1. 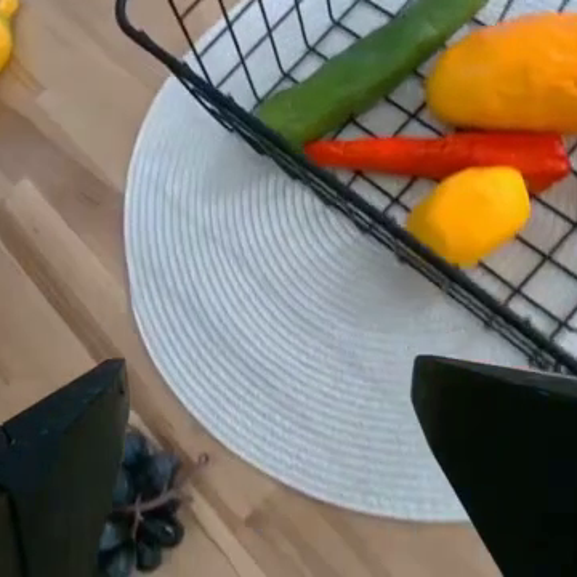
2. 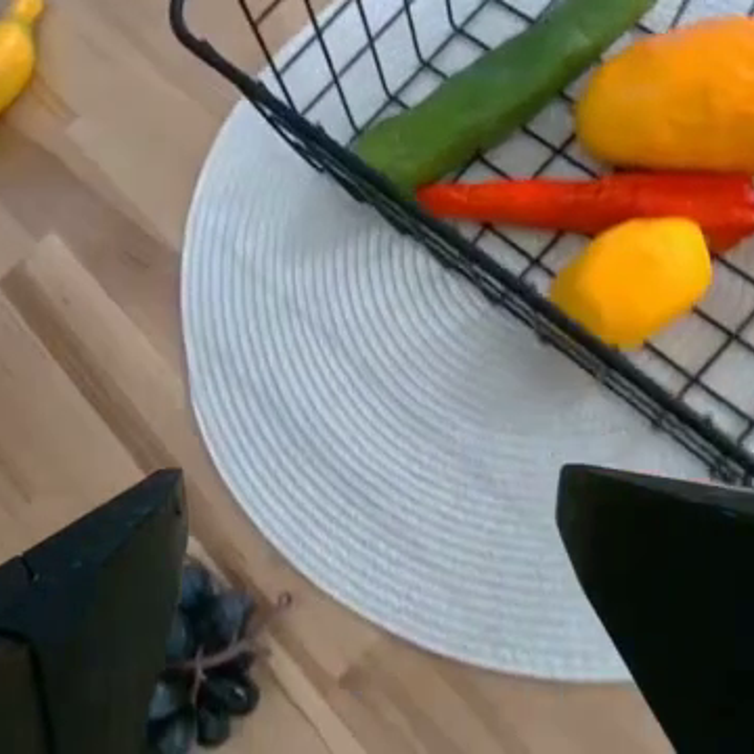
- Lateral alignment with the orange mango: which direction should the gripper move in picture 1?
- right
